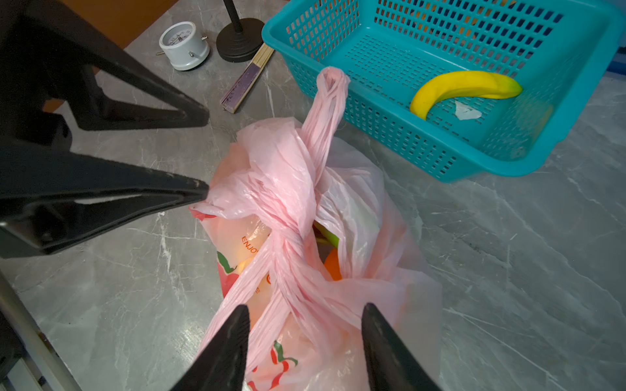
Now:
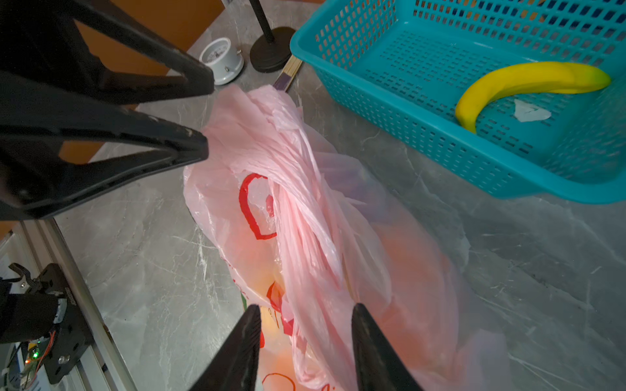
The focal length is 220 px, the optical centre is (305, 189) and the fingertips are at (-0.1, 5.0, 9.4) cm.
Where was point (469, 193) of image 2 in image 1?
[421, 178]
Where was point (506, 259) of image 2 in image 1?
[450, 232]
